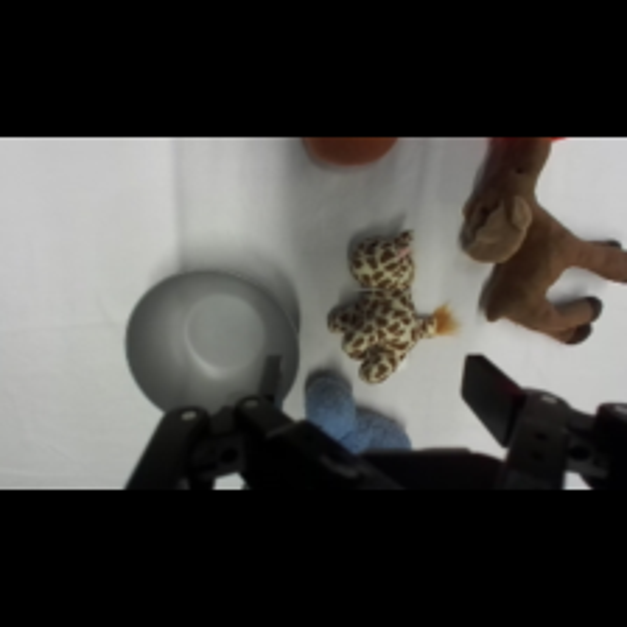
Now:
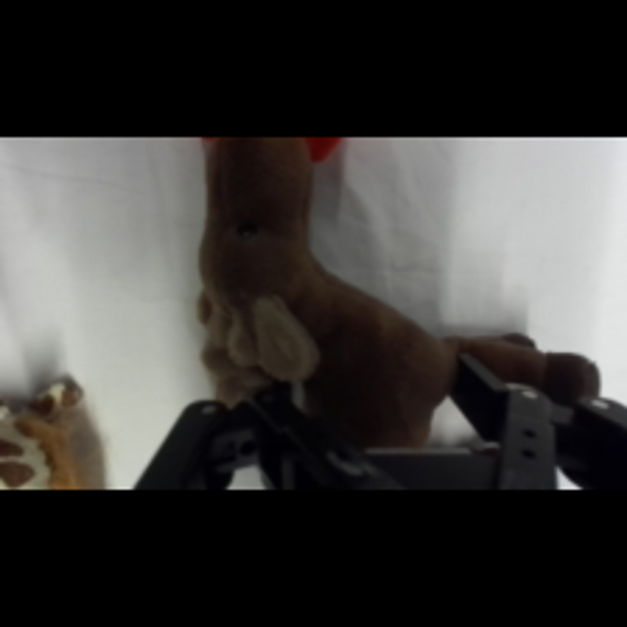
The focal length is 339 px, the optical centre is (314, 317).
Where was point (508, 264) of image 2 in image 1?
[608, 201]
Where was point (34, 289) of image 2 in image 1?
[404, 192]
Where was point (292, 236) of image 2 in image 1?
[533, 177]
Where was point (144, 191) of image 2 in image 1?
[456, 154]
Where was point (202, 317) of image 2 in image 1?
[469, 211]
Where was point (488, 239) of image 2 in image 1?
[601, 188]
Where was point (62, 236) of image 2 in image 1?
[420, 171]
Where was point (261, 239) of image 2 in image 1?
[523, 177]
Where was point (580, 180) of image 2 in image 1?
out of view
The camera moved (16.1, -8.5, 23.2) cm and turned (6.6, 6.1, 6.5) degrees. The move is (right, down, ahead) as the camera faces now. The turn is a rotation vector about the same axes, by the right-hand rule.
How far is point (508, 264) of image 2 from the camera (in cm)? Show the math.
Same point in image 1: (608, 201)
Lens distortion: small
With the camera's turn undone = (608, 201) rotated by (-6.6, -6.1, -6.5) degrees = (531, 223)
Parallax in y = 223 - 264 = -41 px
Pixels from centre = 223 - 317 = -94 px
Depth = (focal length * move down - pixels from centre * move ahead) / parallax = (339 * (-8.5) - (-94) * 23.2) / (-41) = (-2881.5 - (-2180.8)) / (-41) = -700.7 / (-41) = 17.1 cm
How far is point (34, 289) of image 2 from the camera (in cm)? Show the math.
Same point in image 1: (404, 192)
Lens distortion: small
With the camera's turn undone = (404, 192) rotated by (-6.6, -6.1, -6.5) degrees = (352, 230)
Parallax in x = 352 - 34 = 318 px
Pixels from centre = 352 - 314 = 38 px
Depth = (focal length * move right - pixels from centre * move ahead) / parallax = (339 * 16.1 - 38 * 23.2) / 318 = (5457.9 - 881.6) / 318 = 4576.3 / 318 = 14.4 cm
